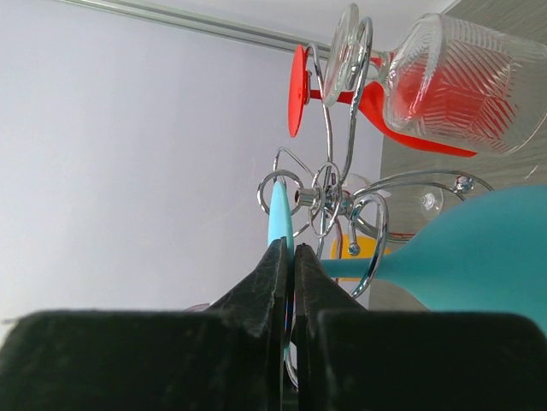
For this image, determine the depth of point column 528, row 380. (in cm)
Roughly 2.9 cm.

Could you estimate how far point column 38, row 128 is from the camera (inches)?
I'd say 31.6 in.

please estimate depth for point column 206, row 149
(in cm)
The depth is 87.1 cm.

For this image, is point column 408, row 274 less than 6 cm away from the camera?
nope

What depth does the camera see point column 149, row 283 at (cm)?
It's about 83.9 cm away.

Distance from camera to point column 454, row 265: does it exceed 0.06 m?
yep

